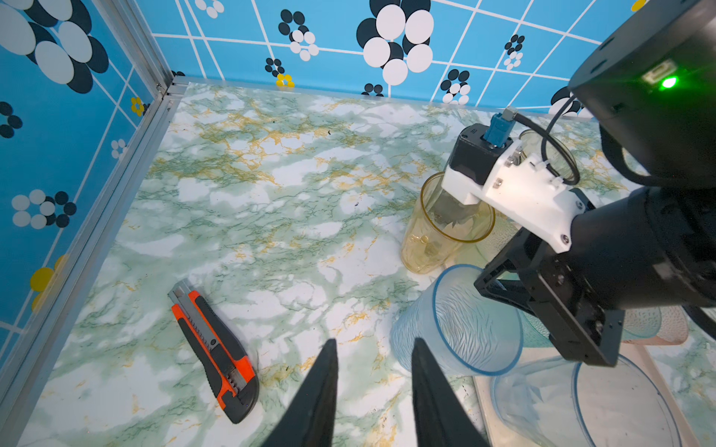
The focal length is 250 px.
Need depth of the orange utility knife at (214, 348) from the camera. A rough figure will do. Depth: 27 centimeters.
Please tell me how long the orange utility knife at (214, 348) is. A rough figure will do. That's around 16 centimeters.
